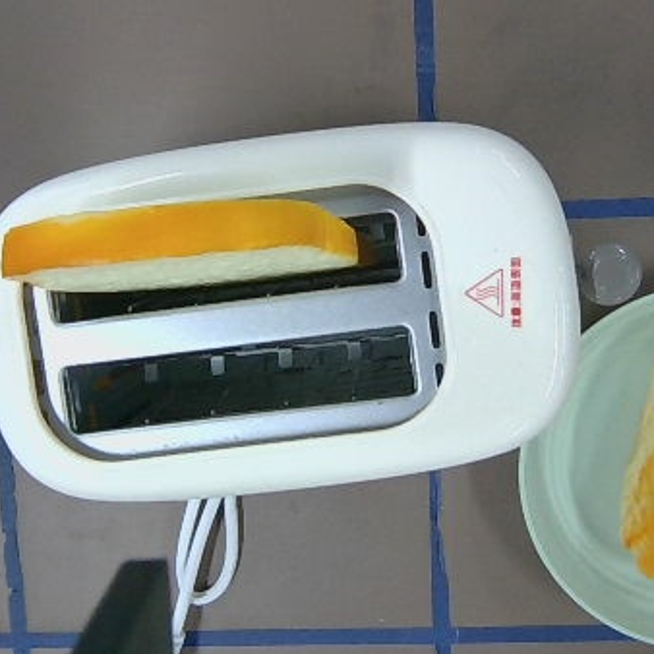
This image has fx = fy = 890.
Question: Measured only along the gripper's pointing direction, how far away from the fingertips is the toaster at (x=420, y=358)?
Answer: The toaster at (x=420, y=358): 16.8 cm.

